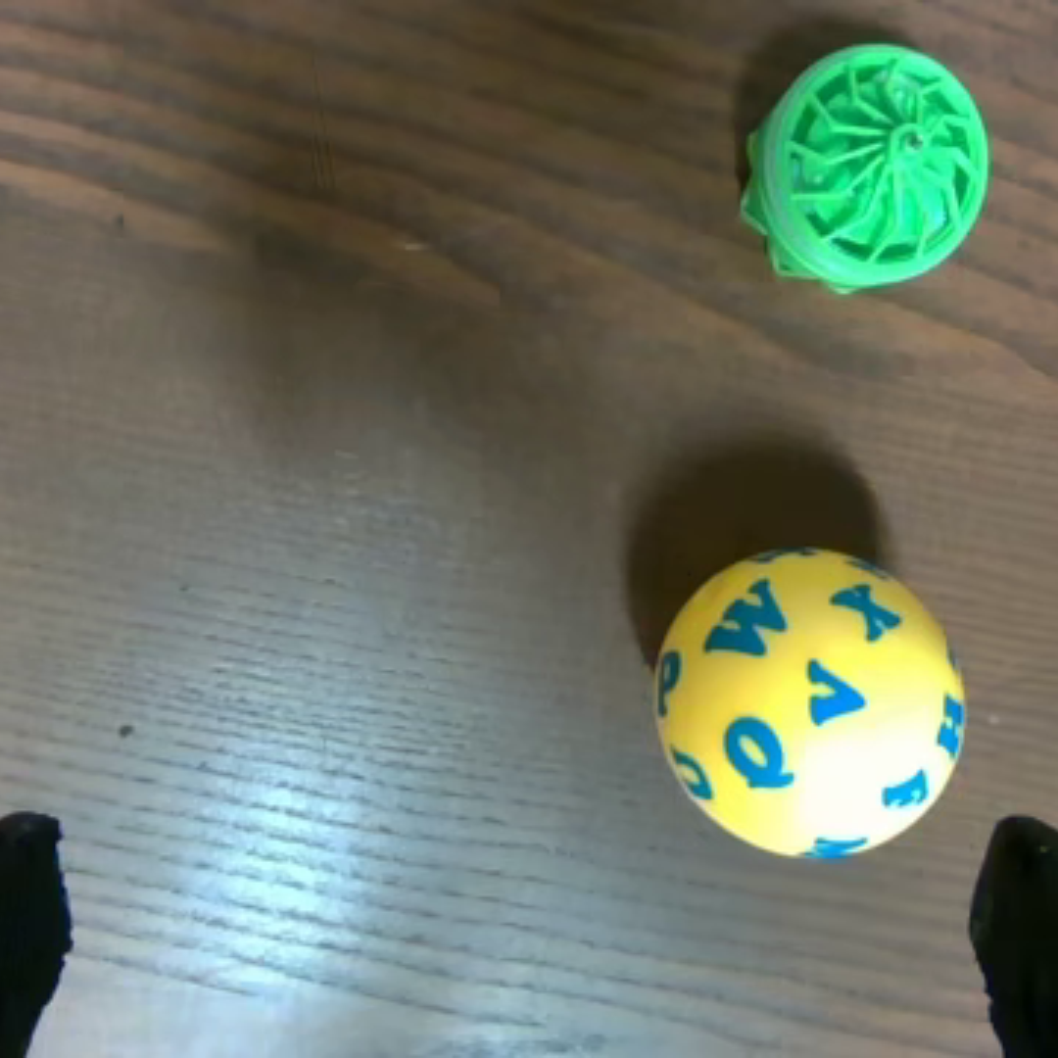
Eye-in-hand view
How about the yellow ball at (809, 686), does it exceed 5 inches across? No
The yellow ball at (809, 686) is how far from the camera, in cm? 18
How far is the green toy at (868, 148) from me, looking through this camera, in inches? 8
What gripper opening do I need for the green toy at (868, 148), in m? 0.05
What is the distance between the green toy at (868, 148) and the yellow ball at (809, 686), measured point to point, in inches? 5
